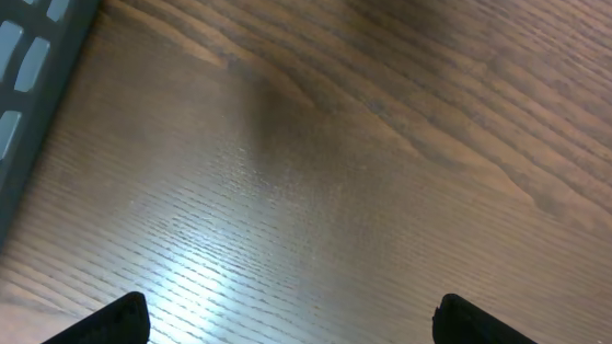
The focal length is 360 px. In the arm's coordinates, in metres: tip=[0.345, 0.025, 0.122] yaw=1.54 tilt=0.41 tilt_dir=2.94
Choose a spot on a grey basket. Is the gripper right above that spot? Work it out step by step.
Grey basket: at (13, 32)
Going straight down, the gripper lands at: (273, 228)
Offset right in the picture ~ -0.106 m
Offset up in the picture ~ 0.092 m
Picture right, in the arm's axes = (cos(yaw), sin(yaw)) = (cos(1.54), sin(1.54)) = (0.031, 1.000)
Picture up, in the arm's axes = (-sin(yaw), cos(yaw)) = (-1.000, 0.031)
Move = offset right * picture right + offset up * picture up = -0.106 * (0.031, 1.000) + 0.092 * (-1.000, 0.031) = (-0.095, -0.103) m
New position = tip + move = (0.345, 0.025) + (-0.095, -0.103) = (0.250, -0.078) m
Distance to move = sqrt((-0.095)**2 + (-0.103)**2) = 0.140 m
Lined up (within 0.02 m)? 0.140 >= 0.02, so no
